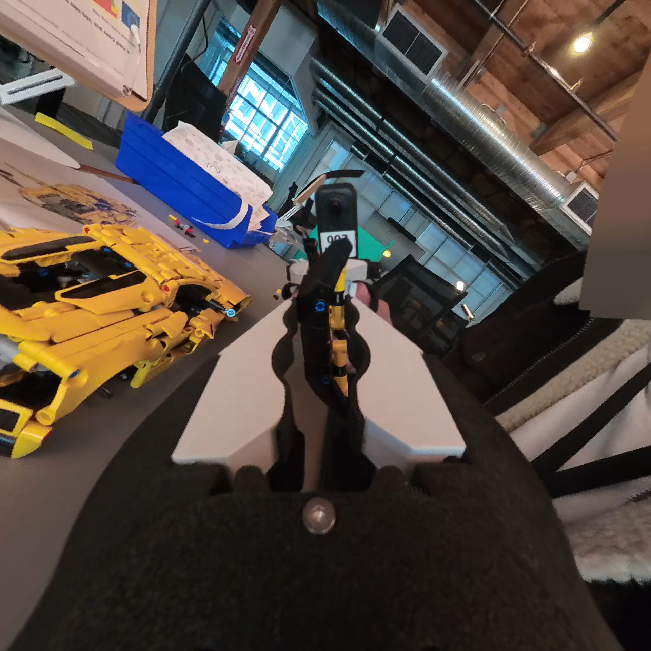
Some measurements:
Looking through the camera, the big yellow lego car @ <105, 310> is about 15.4 cm away.
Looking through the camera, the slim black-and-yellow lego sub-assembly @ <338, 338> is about 15.0 cm away.
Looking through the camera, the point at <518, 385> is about 28.0 cm away.
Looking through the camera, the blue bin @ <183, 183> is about 53.1 cm away.
